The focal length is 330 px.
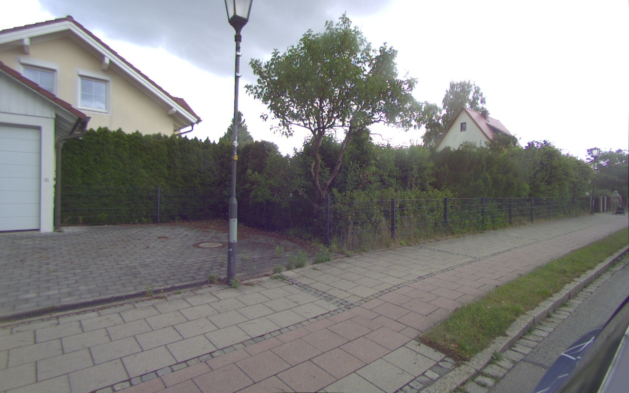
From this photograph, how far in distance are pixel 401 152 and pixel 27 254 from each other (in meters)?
9.56

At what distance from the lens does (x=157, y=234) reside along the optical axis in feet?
25.9

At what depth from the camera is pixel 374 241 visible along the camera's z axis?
721cm

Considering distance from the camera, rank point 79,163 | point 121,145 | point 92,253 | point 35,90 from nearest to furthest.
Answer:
point 92,253
point 35,90
point 79,163
point 121,145

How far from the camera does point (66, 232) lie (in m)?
7.41

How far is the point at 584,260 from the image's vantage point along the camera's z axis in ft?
20.5

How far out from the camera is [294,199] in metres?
9.00

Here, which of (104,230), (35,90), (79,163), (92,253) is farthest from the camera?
(79,163)

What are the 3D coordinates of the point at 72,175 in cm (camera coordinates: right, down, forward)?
(-637, -45, 872)

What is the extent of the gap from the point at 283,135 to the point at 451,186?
735 centimetres

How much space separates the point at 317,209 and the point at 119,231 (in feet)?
16.1

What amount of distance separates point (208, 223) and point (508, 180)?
38.1 ft

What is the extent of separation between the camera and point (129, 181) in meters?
9.66

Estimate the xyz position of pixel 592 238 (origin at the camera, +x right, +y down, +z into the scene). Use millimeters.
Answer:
(8417, 1310, 9708)

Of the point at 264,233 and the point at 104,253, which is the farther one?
the point at 264,233

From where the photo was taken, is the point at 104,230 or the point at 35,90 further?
the point at 104,230

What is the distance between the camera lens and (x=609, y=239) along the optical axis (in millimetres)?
9224

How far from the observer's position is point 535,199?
1617 centimetres

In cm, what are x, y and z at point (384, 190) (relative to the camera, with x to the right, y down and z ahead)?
(194, -5, 857)

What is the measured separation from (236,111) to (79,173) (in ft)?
21.8

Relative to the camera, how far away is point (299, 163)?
945 cm

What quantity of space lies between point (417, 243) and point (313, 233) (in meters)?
2.55

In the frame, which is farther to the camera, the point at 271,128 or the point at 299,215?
the point at 299,215
